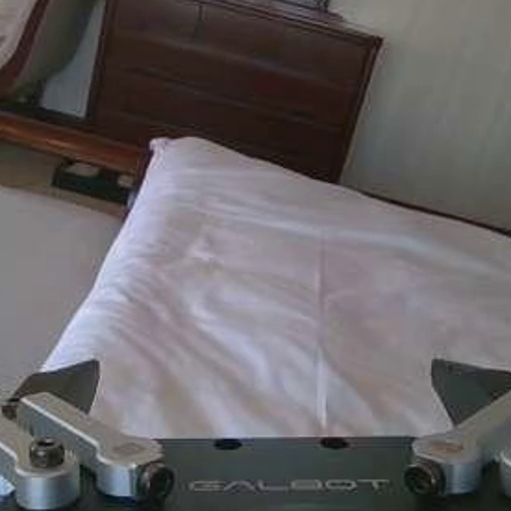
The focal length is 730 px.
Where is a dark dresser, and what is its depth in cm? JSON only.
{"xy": [258, 76], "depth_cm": 310.0}
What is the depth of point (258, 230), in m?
1.286
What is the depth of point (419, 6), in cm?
340.4
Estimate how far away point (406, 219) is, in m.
1.575
